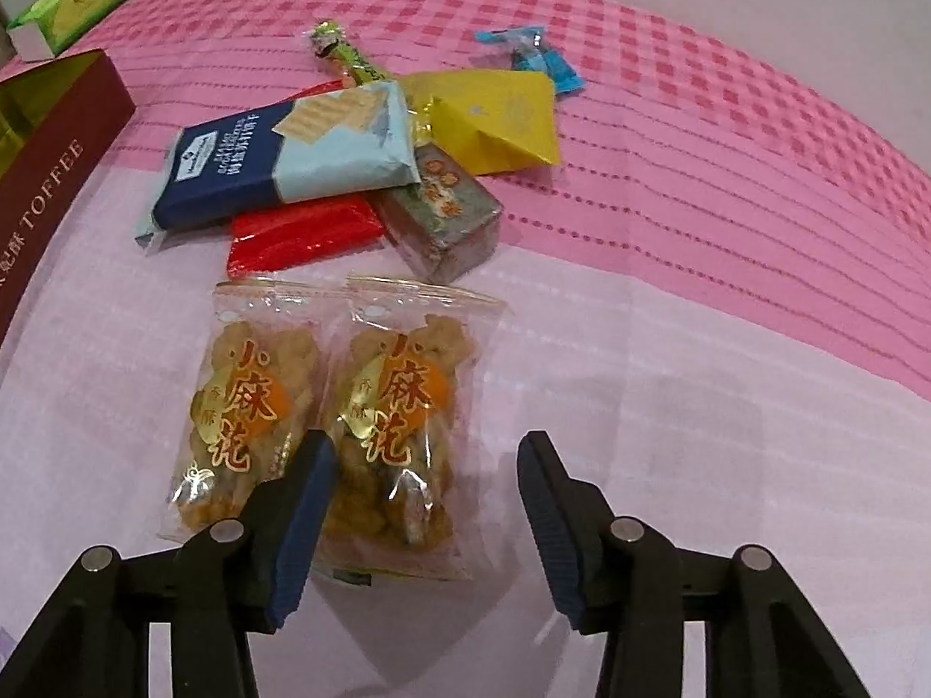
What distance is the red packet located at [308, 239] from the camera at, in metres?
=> Its depth is about 0.169 metres.
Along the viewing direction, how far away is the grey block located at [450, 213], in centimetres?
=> It's 15.5 centimetres away.
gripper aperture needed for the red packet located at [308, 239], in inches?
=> Something like 0.9 inches.
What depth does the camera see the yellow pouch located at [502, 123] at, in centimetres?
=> Approximately 18.0 centimetres.
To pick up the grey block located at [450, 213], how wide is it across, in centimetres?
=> I'd put it at 4.0 centimetres.
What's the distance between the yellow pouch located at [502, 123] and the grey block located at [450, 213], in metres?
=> Around 0.058 metres, point to point.
